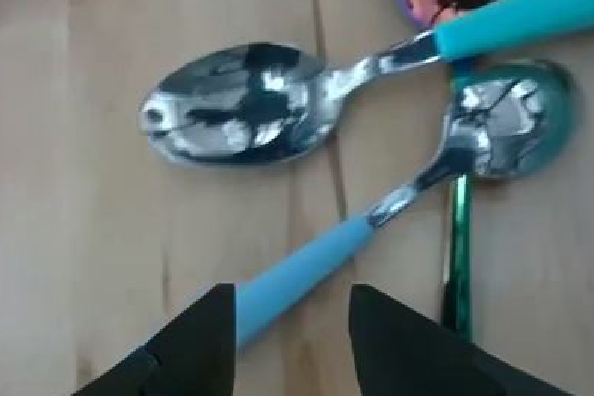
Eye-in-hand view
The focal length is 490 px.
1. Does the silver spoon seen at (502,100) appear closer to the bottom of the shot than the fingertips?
No.
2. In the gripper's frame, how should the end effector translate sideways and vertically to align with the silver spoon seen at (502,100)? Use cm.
Move 5.8 cm to the right and 4.1 cm up.
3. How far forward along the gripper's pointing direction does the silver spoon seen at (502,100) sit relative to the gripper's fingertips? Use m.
That'd be 0.037 m.
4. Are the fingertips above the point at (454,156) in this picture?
No.
